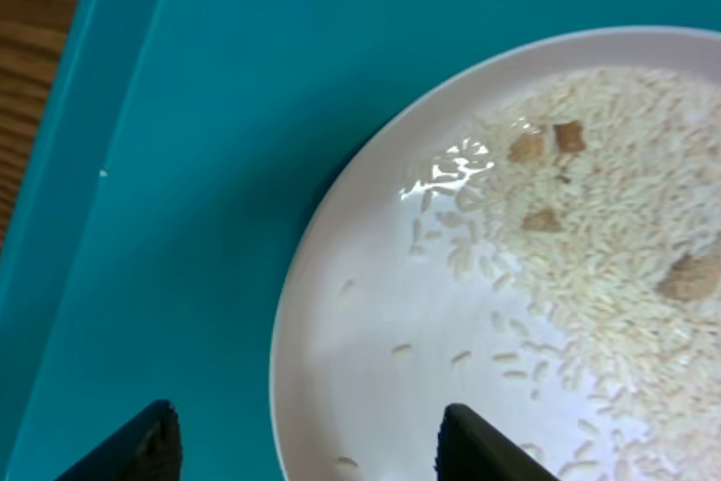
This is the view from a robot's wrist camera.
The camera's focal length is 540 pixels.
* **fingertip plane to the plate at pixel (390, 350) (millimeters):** 62
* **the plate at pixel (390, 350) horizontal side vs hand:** right
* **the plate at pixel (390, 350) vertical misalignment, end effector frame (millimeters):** down by 28
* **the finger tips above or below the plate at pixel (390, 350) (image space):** below
